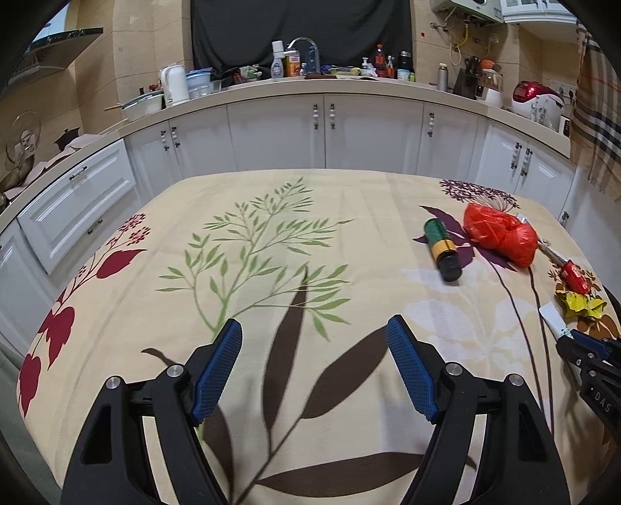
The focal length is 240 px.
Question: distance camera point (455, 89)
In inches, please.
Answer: 40.0 in

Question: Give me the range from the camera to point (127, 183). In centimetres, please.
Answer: 100.3 cm

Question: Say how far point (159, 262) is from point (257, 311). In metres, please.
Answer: 0.141 m

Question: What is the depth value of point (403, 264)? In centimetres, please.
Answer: 20.8 cm

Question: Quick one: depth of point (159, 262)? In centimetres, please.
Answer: 22.2 cm

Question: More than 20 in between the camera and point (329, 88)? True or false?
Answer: True

